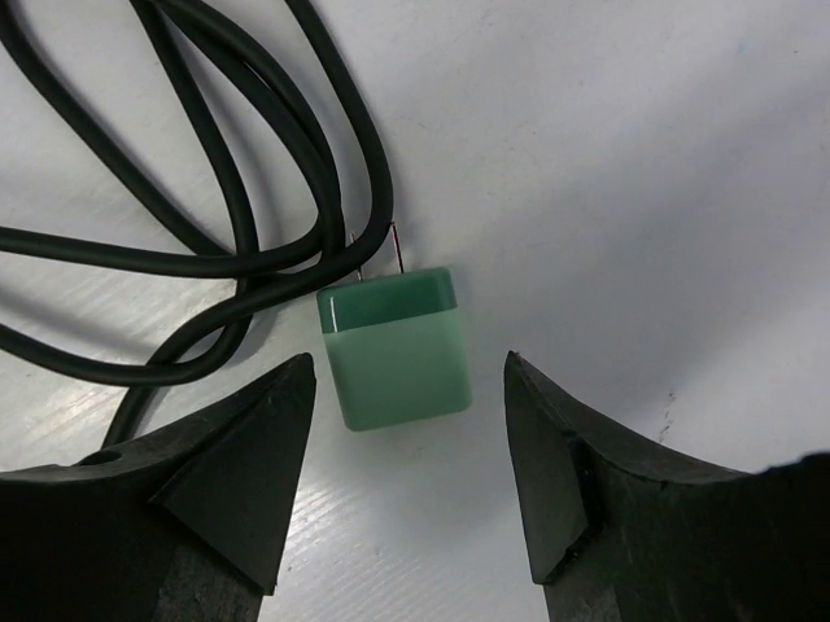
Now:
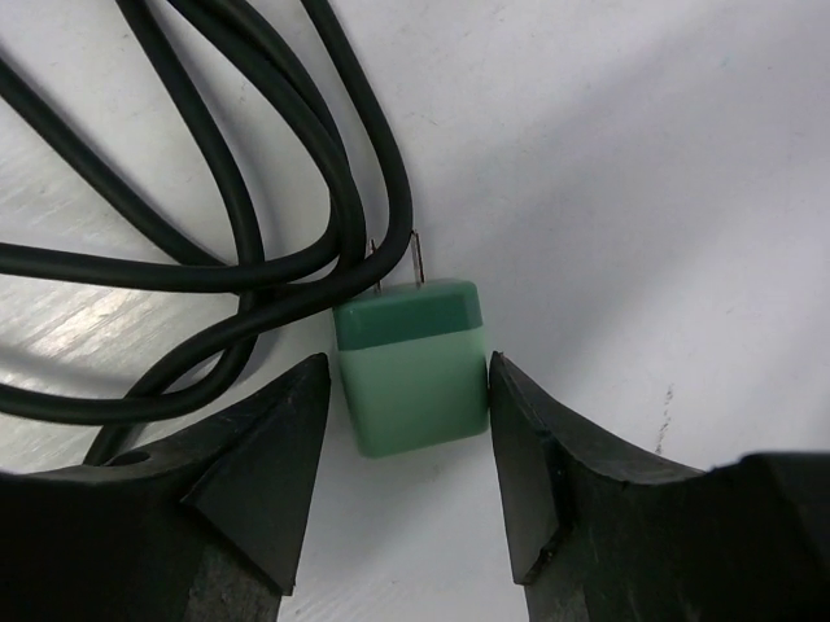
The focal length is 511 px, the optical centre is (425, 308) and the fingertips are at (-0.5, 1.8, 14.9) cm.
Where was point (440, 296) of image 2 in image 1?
[413, 280]
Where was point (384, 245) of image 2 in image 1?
[363, 236]
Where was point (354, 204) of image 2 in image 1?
[331, 200]
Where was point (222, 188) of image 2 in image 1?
[223, 188]
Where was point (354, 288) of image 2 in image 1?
[334, 274]
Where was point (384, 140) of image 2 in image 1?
[370, 144]
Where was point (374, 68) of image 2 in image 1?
[365, 77]
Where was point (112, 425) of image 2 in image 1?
[136, 387]
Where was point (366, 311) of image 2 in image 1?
[344, 296]
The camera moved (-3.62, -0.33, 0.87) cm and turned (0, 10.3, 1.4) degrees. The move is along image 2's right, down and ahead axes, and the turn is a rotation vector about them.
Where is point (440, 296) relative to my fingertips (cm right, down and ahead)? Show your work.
Same point in image 1: (413, 280)
Lens distortion: small
Corrected for the turn = (413, 280) rotated by (0, -10.3, -1.4) degrees = (319, 281)
Shift in x = 319 - 440 = -121 px
Pixels from centre = 319 - 425 = -106 px
Depth = (focal length * move right - pixels from centre * move ahead) / shift = (511 * (-3.62) - (-106) * 0.87) / (-121) = (-1849.82 - (-92.22)) / (-121) = -1757.6 / (-121) = 14.5 cm
Right of the camera = (x - centre x) * depth / focal length = (440 - 425) * 14.5 / 511 = 0.4 cm
Down from the camera = (y - centre y) * depth / focal length = (296 - 308) * 14.5 / 511 = -0.3 cm
From the fingertips = (right, down, depth) - fingertips = (0.4, -0.3, 14.5) - (-0.5, 1.8, 14.9) = (0.9, -2.1, -0.4) cm
Between the fingers? maybe
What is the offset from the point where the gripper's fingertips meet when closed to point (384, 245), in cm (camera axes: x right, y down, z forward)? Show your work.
Same point in image 1: (363, 236)
Lens distortion: small
Corrected for the turn = (363, 236) rotated by (0, -10.3, -1.4) degrees = (265, 236)
Shift in x = 265 - 384 = -119 px
Pixels from centre = 265 - 425 = -160 px
Depth = (focal length * move right - pixels from centre * move ahead) / shift = (511 * (-3.62) - (-160) * 0.87) / (-119) = (-1849.82 - (-139.2)) / (-119) = -1710.62 / (-119) = 14.4 cm
Right of the camera = (x - centre x) * depth / focal length = (384 - 425) * 14.4 / 511 = -1.2 cm
Down from the camera = (y - centre y) * depth / focal length = (245 - 308) * 14.4 / 511 = -1.8 cm
From the fingertips = (right, down, depth) - fingertips = (-1.2, -1.8, 14.4) - (-0.5, 1.8, 14.9) = (-0.7, -3.6, -0.5) cm
Between the fingers? no
